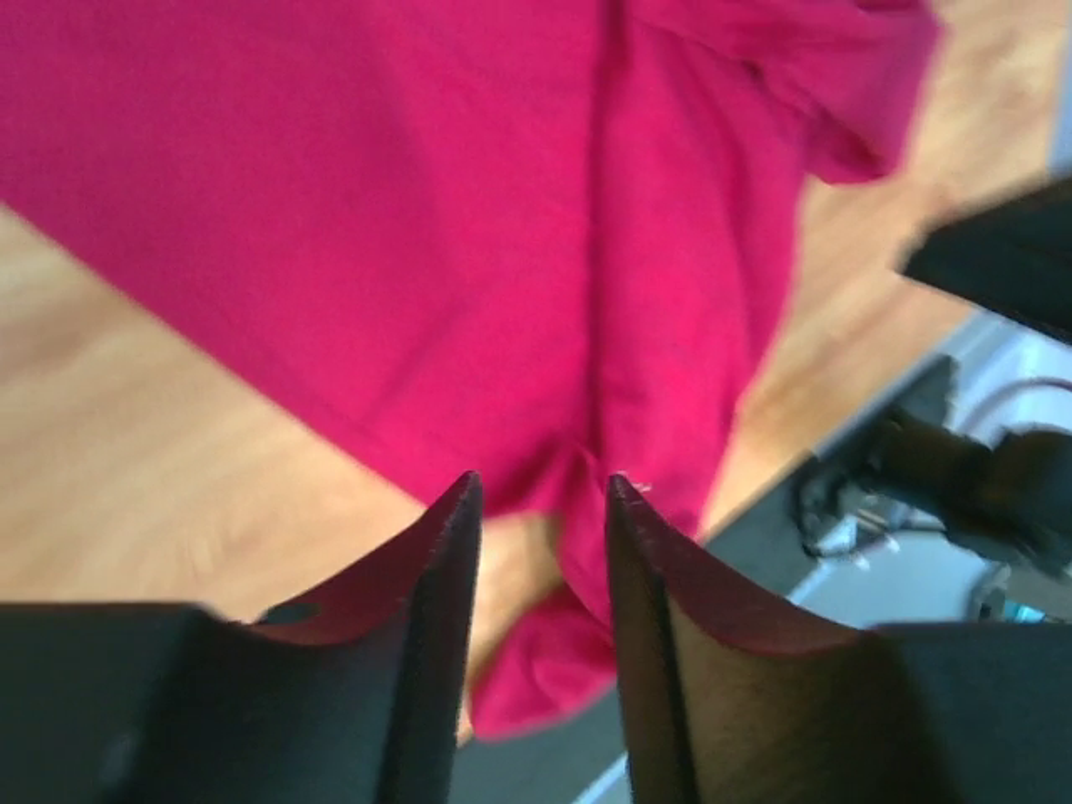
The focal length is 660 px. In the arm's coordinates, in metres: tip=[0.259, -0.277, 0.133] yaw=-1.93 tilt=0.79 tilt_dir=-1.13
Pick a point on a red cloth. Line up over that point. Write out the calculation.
Red cloth: at (481, 233)
Where the gripper would land: (358, 375)
Offset right in the image ≈ 0.053 m
Offset up in the image ≈ 0.049 m
Image right, in the arm's axes = (cos(yaw), sin(yaw)) = (cos(-1.93), sin(-1.93)) = (-0.352, -0.936)
Image up, in the arm's axes = (-sin(yaw), cos(yaw)) = (0.936, -0.352)
Move = offset right × image right + offset up × image up = 0.053 × (-0.352, -0.936) + 0.049 × (0.936, -0.352) = (0.027, -0.067) m
Goal = tip + move = (0.259, -0.277) + (0.027, -0.067) = (0.286, -0.344) m
Length of the move = √(0.027² + (-0.067)²) = 0.072 m
Lined up before the move (within 0.02 m)? 0.072 ≥ 0.02, so no
